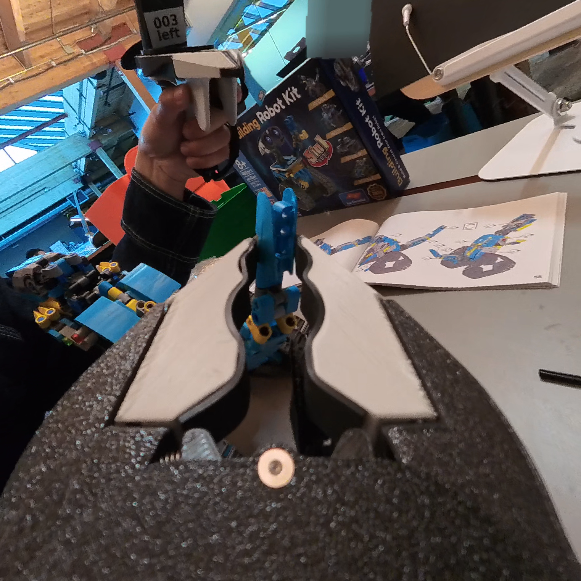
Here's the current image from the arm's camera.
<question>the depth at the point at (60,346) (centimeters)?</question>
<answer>Looks like 38 cm.</answer>
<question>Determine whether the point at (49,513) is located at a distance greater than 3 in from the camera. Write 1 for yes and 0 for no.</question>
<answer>0</answer>
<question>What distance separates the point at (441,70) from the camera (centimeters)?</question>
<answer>Depth: 29 cm.</answer>
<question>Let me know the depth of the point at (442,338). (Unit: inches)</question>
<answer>About 9 in from the camera.</answer>
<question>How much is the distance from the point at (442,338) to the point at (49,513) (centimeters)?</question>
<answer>Roughly 24 cm in a straight line.</answer>
